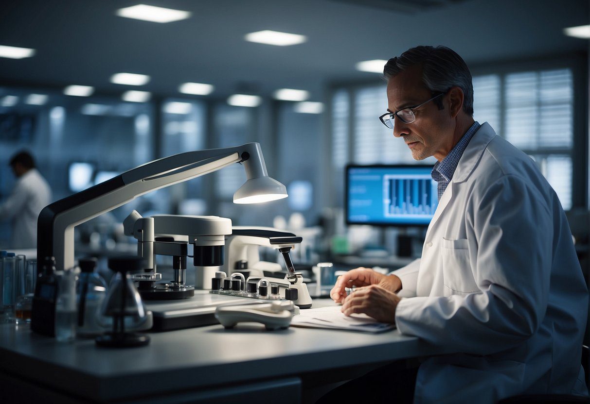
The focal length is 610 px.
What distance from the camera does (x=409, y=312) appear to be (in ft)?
4.74

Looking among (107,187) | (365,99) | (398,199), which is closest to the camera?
(107,187)

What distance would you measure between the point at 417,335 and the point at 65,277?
2.72 ft

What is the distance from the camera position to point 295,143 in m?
9.53

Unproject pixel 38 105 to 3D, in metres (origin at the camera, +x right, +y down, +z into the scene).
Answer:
(-3.36, -1.26, 8.00)

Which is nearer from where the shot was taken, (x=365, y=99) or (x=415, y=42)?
(x=415, y=42)

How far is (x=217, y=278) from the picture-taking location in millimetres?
1871

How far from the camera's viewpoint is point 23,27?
525 centimetres

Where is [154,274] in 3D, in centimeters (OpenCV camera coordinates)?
(-40, 21, 175)

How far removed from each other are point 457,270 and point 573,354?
1.19 ft

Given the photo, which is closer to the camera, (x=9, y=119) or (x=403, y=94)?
(x=403, y=94)

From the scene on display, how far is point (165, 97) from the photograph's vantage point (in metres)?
8.87

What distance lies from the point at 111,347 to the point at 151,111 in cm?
799

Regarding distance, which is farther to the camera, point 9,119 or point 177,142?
point 177,142

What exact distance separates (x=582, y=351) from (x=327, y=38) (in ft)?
14.2

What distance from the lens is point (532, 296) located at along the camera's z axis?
1376 millimetres

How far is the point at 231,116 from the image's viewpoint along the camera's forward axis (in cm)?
930

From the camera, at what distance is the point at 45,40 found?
565 centimetres

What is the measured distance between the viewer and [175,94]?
8.62m

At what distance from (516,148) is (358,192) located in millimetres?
2547

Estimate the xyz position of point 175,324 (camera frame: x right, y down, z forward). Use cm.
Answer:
(-29, 30, 149)

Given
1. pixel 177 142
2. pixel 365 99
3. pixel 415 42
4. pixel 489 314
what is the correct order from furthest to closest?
pixel 177 142, pixel 365 99, pixel 415 42, pixel 489 314

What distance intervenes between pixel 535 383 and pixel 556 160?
5.25 m
